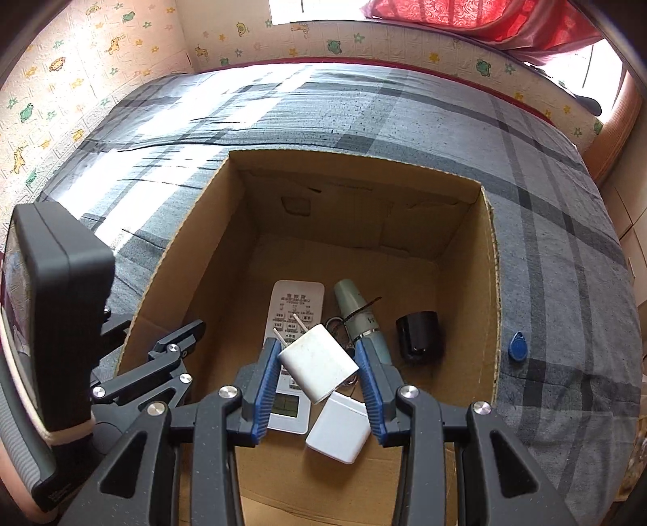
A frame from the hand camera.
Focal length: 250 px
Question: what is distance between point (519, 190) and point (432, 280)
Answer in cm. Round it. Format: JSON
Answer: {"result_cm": 28}

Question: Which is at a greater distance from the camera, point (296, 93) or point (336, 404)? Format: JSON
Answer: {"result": "point (296, 93)"}

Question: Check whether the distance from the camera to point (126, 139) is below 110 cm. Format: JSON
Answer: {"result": true}

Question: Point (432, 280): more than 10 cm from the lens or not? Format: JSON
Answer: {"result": true}

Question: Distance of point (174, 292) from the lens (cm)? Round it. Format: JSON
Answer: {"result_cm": 16}

